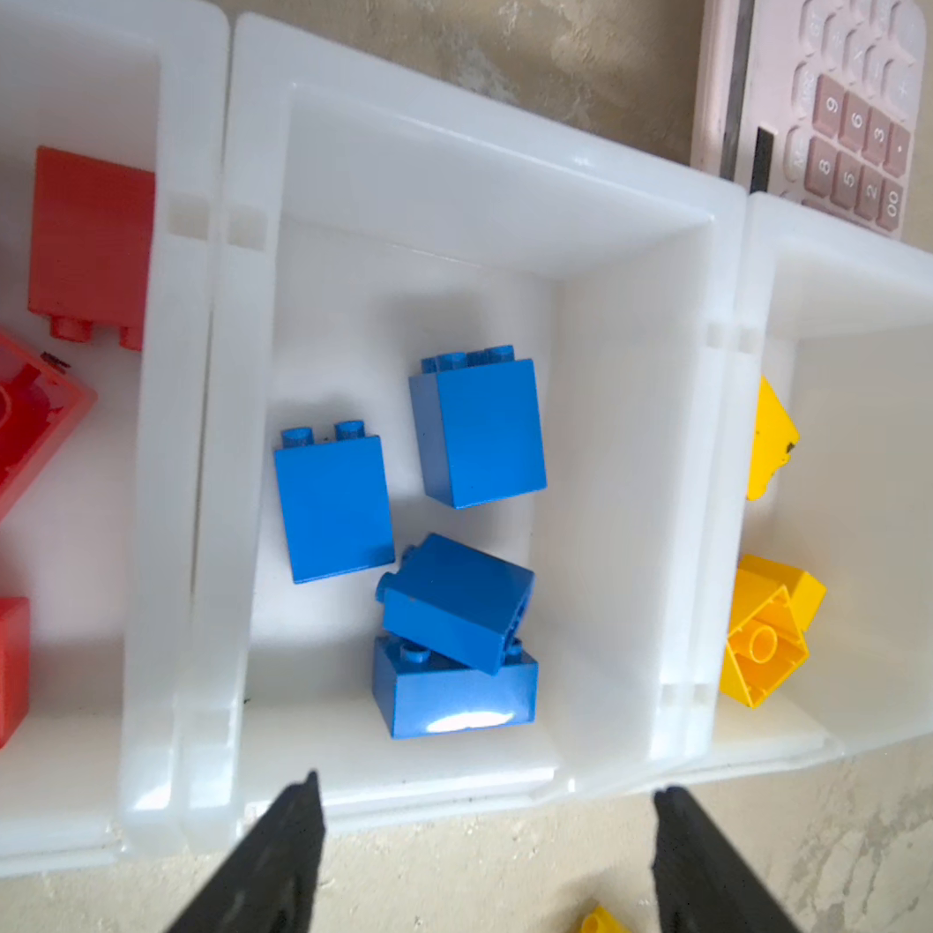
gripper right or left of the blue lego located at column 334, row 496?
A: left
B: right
B
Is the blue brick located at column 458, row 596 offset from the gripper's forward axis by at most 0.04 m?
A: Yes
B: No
A
